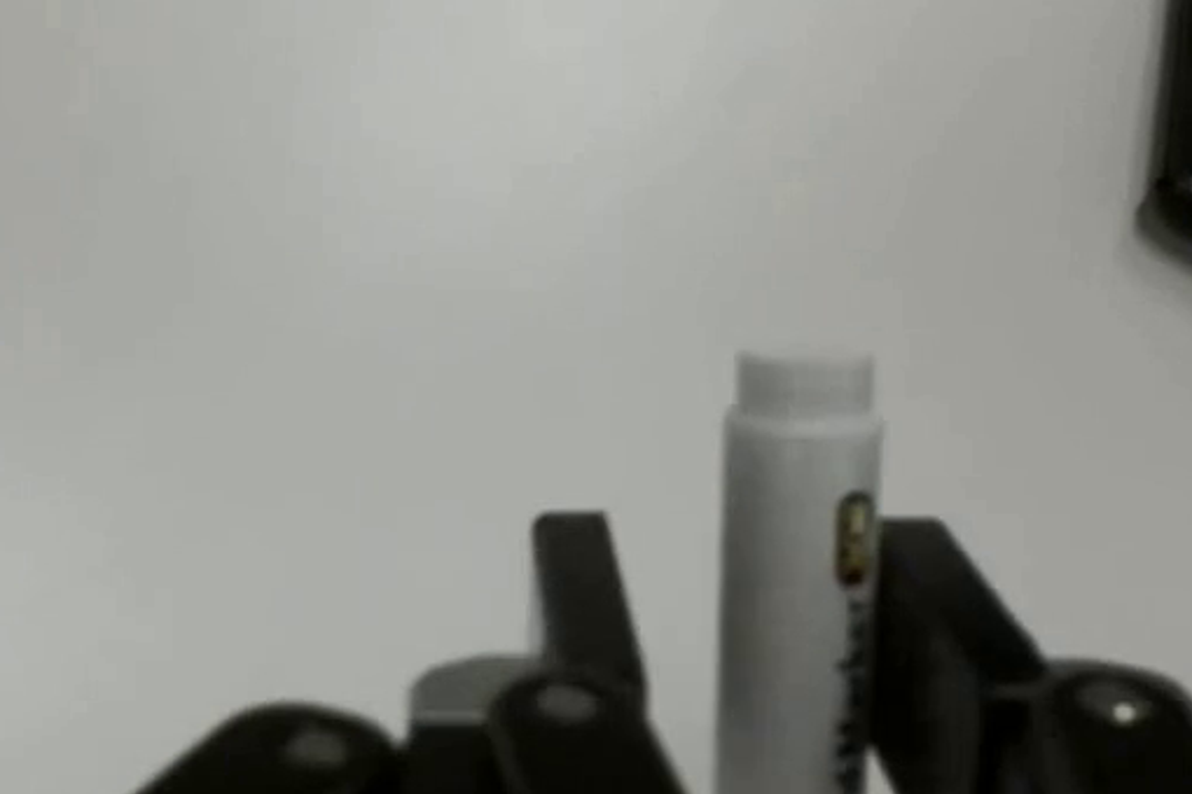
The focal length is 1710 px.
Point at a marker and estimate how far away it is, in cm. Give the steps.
Pixel: (802, 428)
Edge pixels: (717, 671), (869, 676)
Size in the image = √((869 − 717)² + (676 − 671)²) = 152 px
Real size ≈ 1.5 cm
Depth = focal length × real size / size in the image = 1710 × 1.5 / 152 = 16.9 cm
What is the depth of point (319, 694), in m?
0.300
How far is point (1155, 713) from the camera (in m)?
0.127
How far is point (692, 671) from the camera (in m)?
0.331
